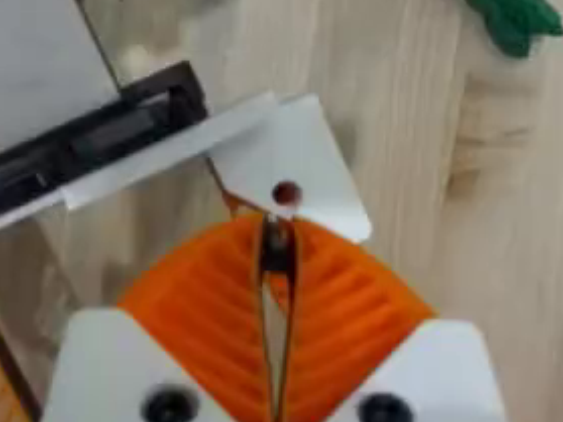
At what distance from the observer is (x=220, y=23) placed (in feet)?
1.352

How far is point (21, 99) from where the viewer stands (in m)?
0.192

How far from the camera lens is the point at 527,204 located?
454mm

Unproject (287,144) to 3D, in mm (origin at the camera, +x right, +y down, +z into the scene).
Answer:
(2, -22, 241)

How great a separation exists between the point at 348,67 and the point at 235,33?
0.068 metres

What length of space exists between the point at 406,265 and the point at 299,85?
0.125 metres

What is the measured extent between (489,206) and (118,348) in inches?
13.39

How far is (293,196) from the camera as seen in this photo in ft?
0.811

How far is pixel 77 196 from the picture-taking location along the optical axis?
0.707ft

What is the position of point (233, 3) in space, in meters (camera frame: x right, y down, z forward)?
(-0.027, -0.116, 0.412)

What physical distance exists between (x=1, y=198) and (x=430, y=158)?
0.279 metres

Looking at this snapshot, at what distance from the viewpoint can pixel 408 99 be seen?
435mm

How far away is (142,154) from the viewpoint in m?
0.217

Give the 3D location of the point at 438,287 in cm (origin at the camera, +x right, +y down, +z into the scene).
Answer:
(9.5, 4.7, 45.0)

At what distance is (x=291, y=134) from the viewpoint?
0.789 feet

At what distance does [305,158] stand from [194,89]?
0.144 ft

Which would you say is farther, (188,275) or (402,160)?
(402,160)

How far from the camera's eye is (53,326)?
1.359 feet

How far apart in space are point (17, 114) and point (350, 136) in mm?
261

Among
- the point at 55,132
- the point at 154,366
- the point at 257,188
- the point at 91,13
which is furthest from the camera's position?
the point at 91,13

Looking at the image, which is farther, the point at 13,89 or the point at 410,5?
the point at 410,5

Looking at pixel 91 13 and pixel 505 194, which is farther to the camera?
pixel 505 194

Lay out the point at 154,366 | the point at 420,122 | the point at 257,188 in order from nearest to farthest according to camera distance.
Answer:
the point at 154,366 → the point at 257,188 → the point at 420,122
